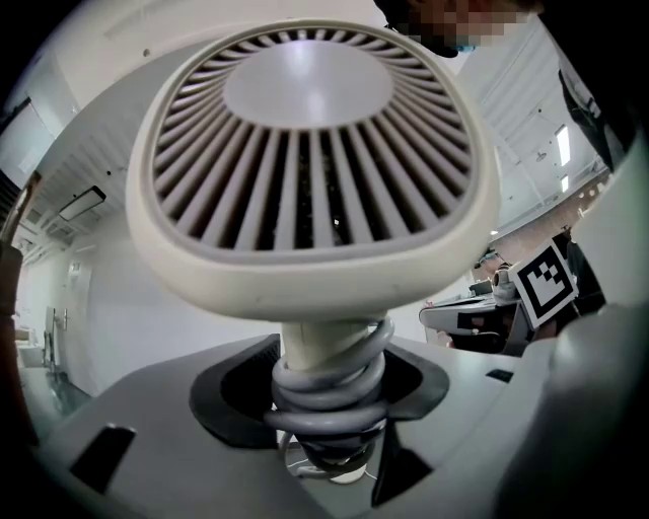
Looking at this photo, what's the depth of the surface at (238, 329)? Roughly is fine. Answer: 0.92 m
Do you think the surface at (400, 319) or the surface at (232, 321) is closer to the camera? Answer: the surface at (232, 321)
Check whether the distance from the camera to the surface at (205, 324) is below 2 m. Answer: yes
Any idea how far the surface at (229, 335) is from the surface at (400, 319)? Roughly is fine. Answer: 1.31 m
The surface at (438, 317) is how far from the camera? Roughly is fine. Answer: 0.16 m
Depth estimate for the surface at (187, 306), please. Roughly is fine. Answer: 0.89 m
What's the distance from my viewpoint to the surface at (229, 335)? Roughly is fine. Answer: 0.89 m
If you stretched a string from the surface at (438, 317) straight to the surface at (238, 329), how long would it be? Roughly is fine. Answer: 1.13 m
